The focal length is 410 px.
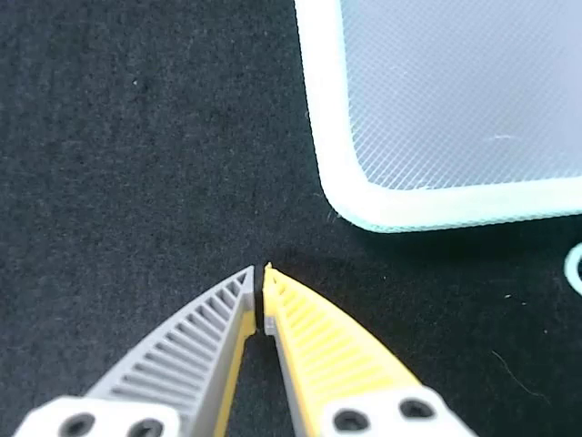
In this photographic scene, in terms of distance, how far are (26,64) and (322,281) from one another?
13.5 centimetres

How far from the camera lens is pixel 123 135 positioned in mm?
151

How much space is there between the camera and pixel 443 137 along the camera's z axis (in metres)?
0.156

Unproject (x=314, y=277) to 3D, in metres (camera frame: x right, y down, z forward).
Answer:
(0.012, 0.023, 0.149)

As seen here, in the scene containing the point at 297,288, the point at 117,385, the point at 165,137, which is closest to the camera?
the point at 117,385

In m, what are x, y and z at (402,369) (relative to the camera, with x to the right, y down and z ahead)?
(0.025, 0.032, 0.085)

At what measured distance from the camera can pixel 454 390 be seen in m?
0.146

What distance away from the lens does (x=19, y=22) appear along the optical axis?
15.4cm

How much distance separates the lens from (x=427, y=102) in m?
0.157

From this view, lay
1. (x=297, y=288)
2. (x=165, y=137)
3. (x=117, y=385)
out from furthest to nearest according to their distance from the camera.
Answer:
(x=165, y=137)
(x=297, y=288)
(x=117, y=385)

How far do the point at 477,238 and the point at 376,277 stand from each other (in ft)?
0.129

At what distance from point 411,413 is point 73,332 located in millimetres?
119

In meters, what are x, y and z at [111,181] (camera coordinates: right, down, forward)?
(-0.061, -0.011, 0.150)

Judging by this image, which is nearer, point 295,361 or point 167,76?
point 295,361

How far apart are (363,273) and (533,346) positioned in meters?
0.066

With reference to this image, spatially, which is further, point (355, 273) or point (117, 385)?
point (355, 273)

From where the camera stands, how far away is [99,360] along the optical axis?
144 mm

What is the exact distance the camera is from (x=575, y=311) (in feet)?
0.490

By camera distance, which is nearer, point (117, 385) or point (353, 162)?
point (117, 385)

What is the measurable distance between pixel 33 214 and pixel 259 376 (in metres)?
0.099

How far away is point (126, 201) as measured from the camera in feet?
0.490

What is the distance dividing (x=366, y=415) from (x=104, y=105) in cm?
13.5

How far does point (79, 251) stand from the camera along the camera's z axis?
0.483 feet
